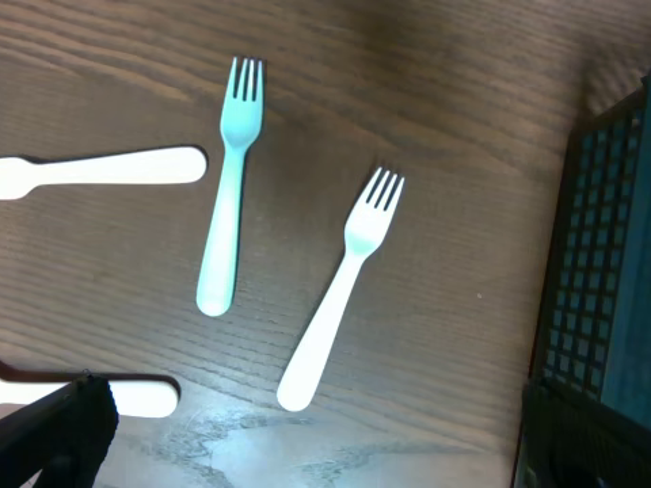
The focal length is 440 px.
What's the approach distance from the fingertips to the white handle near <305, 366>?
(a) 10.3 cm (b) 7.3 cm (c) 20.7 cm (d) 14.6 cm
(d) 14.6 cm
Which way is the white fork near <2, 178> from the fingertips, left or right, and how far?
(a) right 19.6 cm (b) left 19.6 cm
(b) left 19.6 cm
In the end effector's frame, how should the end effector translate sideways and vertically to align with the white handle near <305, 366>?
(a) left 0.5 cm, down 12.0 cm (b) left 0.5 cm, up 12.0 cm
(a) left 0.5 cm, down 12.0 cm
